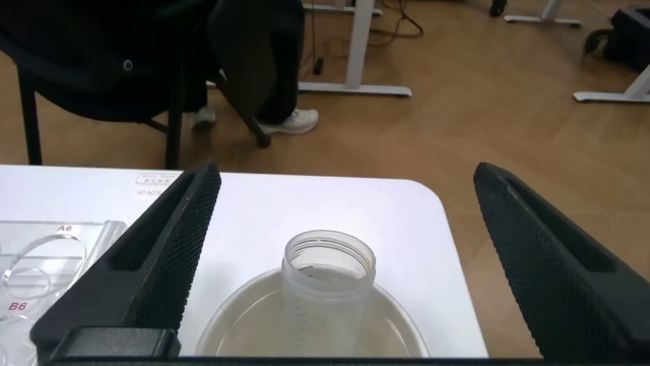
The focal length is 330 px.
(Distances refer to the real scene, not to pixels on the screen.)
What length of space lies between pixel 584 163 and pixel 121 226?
1705 mm

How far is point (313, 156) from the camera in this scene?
129.3 centimetres

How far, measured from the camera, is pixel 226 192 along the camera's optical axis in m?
0.262

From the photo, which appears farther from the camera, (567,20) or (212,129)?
(567,20)

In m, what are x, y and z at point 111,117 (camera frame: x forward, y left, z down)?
(0.773, 0.500, -0.164)

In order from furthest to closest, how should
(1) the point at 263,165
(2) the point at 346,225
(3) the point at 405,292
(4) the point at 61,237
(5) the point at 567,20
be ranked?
(5) the point at 567,20
(1) the point at 263,165
(2) the point at 346,225
(3) the point at 405,292
(4) the point at 61,237

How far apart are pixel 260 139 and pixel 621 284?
1.228m

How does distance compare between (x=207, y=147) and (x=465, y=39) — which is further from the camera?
(x=465, y=39)

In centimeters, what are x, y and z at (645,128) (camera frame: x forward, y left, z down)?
(154.7, -152.9, -27.6)

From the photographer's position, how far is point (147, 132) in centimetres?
134.0

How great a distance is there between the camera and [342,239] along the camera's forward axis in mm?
142

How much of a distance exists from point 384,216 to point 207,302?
140 millimetres

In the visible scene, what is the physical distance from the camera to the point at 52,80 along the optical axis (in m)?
0.727

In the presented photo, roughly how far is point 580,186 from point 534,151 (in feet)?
0.701

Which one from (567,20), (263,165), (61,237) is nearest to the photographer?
(61,237)

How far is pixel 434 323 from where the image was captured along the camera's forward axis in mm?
203

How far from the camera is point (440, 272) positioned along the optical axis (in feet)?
0.741

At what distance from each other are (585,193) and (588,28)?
5.603 ft

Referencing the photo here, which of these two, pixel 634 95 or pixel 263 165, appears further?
pixel 634 95

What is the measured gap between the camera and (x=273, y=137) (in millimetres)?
1339

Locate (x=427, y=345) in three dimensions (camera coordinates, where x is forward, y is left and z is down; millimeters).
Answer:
(196, -62, 94)

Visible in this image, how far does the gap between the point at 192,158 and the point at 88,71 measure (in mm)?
601

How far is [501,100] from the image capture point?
1624 mm
